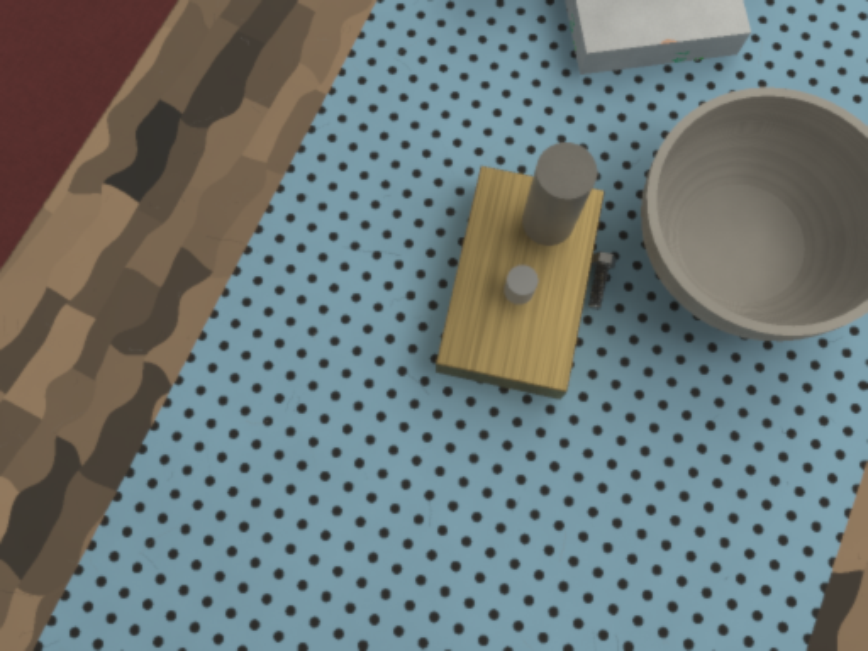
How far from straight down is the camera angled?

14 deg

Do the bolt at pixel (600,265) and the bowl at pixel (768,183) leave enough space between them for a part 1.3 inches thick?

no

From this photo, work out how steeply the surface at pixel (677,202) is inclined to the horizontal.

42 deg

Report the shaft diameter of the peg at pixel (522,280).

0.5 inches

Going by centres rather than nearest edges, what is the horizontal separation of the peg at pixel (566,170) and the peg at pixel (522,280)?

1.3 inches

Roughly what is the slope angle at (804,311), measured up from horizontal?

53 deg

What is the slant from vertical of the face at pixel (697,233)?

90 deg

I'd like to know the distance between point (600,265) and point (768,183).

3.5 inches

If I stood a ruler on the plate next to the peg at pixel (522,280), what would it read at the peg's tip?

0.6 inches

